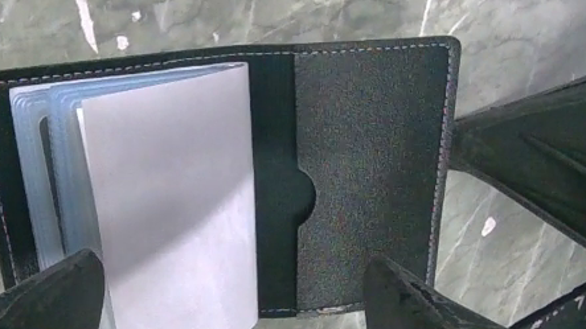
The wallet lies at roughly 19.2 cm from the camera.
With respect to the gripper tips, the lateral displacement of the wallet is 3.8 cm right.
